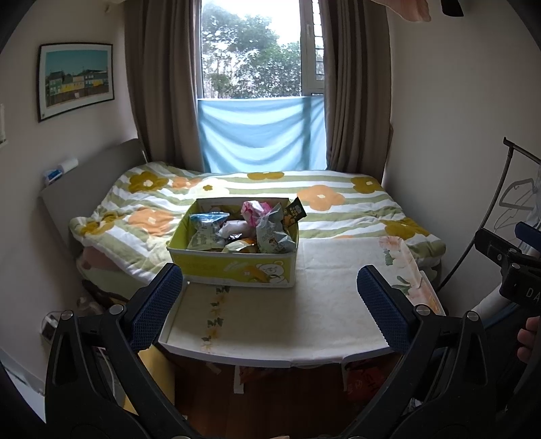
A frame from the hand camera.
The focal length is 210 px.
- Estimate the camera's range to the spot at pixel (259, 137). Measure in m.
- It's roughly 1.692 m from the lens.
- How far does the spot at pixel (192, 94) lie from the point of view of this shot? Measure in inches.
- I'd estimate 53.5 in.
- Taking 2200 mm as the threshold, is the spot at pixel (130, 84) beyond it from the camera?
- no
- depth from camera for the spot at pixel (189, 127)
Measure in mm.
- The spot at pixel (189, 127) sits about 1512 mm away.
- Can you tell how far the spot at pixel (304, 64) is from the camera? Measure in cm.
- It's about 136.3 cm away.
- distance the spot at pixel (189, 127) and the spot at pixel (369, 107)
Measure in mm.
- Around 1434 mm, point to point.
